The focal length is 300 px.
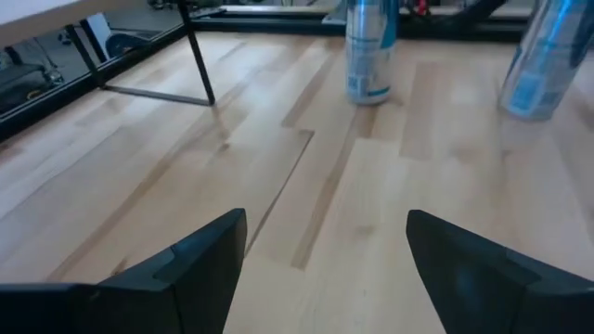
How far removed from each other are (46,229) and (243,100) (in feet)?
0.787

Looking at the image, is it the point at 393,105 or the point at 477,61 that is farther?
the point at 477,61

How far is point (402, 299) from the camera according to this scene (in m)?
0.184

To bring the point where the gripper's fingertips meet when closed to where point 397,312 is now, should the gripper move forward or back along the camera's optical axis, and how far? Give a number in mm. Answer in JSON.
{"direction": "forward", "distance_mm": 69}

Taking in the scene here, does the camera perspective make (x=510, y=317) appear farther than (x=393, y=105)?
No

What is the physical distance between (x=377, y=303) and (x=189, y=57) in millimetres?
490

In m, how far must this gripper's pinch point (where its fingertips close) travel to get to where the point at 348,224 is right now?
0.124

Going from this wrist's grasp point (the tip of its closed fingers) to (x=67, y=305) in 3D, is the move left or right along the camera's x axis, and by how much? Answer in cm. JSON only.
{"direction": "left", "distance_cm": 3.8}

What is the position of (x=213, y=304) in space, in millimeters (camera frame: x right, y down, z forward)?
(-22, 35, 78)

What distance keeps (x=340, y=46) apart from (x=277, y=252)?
38.3 centimetres

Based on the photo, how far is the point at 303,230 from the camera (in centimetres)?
22.8

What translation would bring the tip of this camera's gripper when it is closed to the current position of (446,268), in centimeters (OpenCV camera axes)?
(3.0, 0.8, -2.8)

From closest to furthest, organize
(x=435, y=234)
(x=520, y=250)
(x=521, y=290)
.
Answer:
(x=521, y=290), (x=435, y=234), (x=520, y=250)

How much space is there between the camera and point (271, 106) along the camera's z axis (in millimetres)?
369

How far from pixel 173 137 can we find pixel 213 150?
61 mm

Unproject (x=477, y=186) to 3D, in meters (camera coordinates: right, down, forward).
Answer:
(0.146, 0.013, 0.246)

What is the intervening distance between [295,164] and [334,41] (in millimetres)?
312

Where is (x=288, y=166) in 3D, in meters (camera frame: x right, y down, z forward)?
(-0.011, -0.003, 0.284)

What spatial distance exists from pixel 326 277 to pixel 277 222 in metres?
0.060

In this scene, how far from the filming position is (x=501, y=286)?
6.3 cm

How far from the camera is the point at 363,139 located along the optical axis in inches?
11.99

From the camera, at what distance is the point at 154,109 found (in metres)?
0.389

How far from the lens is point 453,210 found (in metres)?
0.230

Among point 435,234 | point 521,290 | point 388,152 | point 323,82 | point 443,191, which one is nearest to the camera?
point 521,290

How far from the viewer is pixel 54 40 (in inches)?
129.90

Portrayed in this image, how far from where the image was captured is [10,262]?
23.0cm

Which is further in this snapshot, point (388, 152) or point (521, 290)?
point (388, 152)
